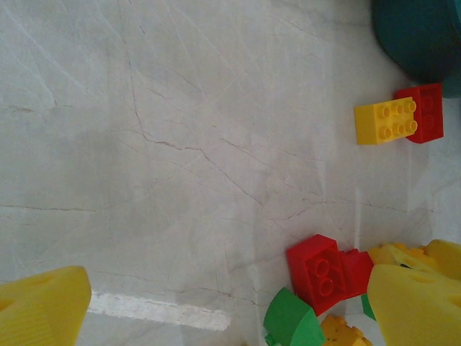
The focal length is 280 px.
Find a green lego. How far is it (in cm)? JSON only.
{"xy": [292, 321], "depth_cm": 18.9}
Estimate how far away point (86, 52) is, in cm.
14.8
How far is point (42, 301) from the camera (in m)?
0.071
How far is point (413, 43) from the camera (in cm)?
21.6
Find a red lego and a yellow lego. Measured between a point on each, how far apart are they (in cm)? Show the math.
Red lego: at (320, 270), depth ≈ 20.4 cm
Yellow lego: at (385, 121), depth ≈ 22.2 cm
Gap across the image ≈ 12.6 cm
Depth gap = 22.2 − 20.4 = 1.8 cm
Total distance = √(gap across the image² + depth gap²) = √(12.6² + 1.8²) = 12.7 cm
